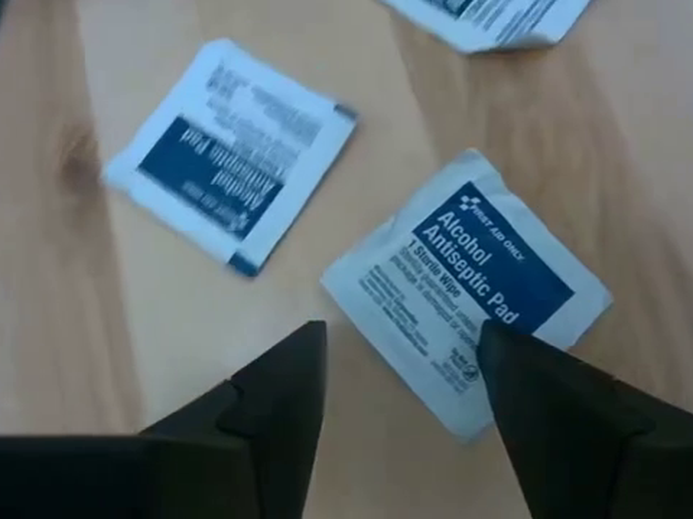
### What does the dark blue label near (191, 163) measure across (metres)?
0.016 metres

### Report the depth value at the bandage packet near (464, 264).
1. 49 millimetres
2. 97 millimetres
2.

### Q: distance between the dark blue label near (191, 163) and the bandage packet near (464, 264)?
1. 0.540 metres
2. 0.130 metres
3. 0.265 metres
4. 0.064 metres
4.

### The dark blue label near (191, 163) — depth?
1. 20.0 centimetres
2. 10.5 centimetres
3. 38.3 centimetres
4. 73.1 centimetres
2.

